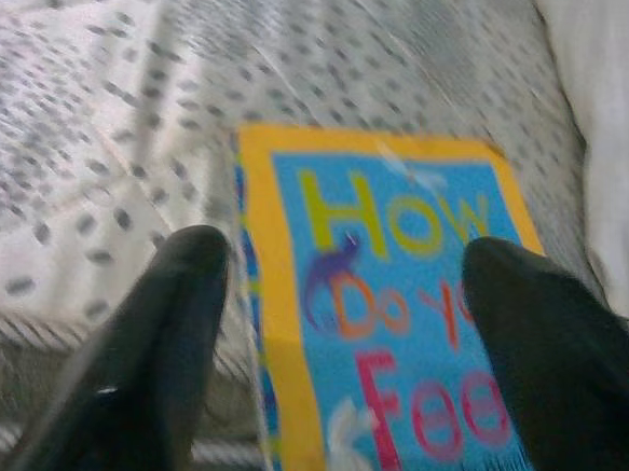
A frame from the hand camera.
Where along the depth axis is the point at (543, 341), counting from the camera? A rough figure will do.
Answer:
7 centimeters
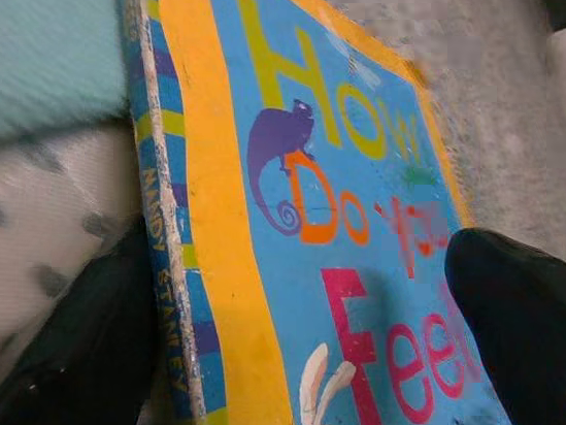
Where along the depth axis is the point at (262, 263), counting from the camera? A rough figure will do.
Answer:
9 centimeters
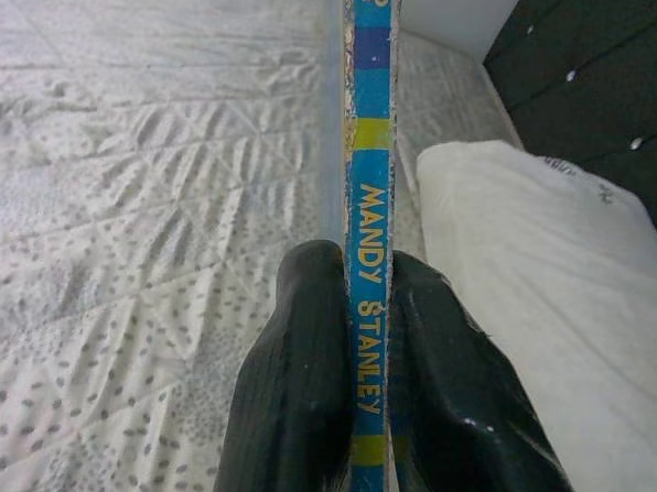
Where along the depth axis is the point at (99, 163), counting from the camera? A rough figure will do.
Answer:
54 centimeters
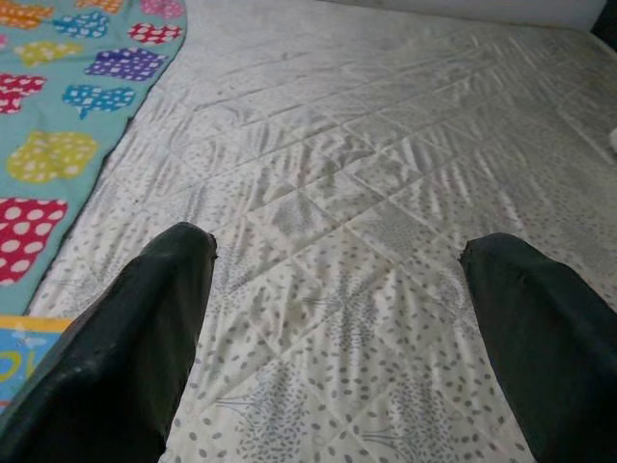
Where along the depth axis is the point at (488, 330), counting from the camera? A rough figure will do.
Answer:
9 centimeters
